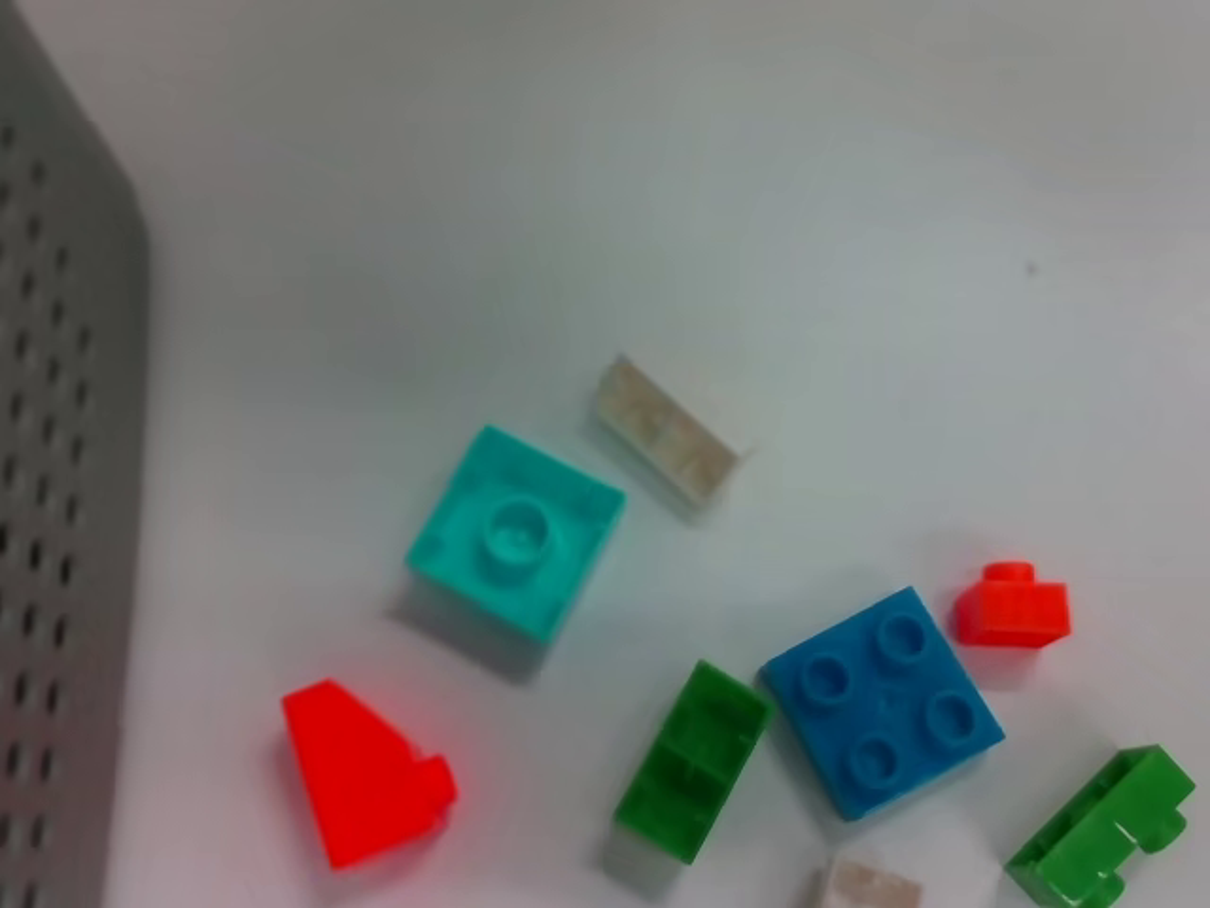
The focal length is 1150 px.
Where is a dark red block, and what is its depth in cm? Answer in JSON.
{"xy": [375, 795], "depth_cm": 20.0}
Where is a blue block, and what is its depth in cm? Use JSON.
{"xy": [876, 695], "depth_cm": 20.6}
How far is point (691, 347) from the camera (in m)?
0.238
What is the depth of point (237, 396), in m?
0.236
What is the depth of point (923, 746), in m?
0.203
